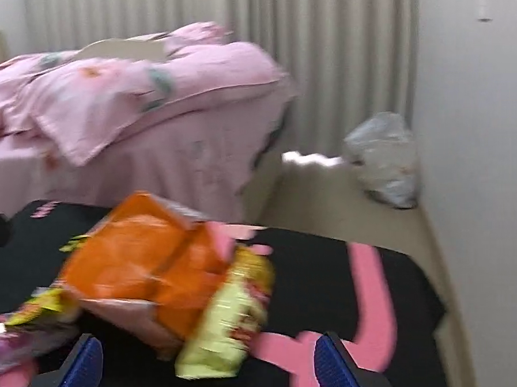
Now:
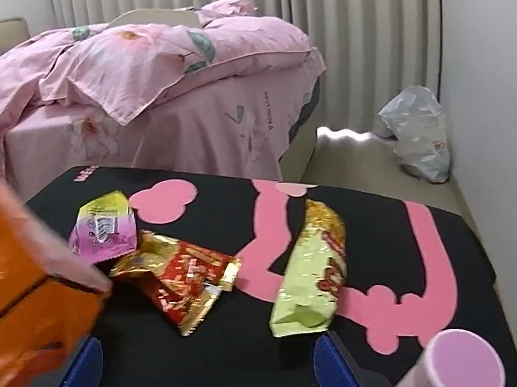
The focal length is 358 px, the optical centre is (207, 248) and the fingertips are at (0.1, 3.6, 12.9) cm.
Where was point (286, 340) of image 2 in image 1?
[198, 382]
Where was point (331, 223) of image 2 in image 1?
[258, 270]
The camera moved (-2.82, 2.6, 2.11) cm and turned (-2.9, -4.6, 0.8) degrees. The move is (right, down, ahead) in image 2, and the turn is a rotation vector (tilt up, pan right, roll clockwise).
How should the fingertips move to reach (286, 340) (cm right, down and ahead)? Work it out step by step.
Match in image 1: (198, 382)
Lens distortion: too large to triangulate
Depth ≈ 23.4 cm
Right of the camera ≈ 5.4 cm
Down from the camera ≈ 6.3 cm
Offset = (right, down, depth) - fingertips = (5.4, 6.3, 23.4) - (0.1, 3.6, 12.9) = (5.3, 2.7, 10.5) cm
Between the fingers? no
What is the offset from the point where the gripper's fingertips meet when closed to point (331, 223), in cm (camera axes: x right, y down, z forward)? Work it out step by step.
Match in image 1: (258, 270)
Lens distortion: too large to triangulate
Depth ≈ 29.1 cm
Right of the camera ≈ 10.5 cm
Down from the camera ≈ -2.2 cm
Offset = (right, down, depth) - fingertips = (10.5, -2.2, 29.1) - (0.1, 3.6, 12.9) = (10.4, -5.8, 16.2) cm
Between the fingers? no
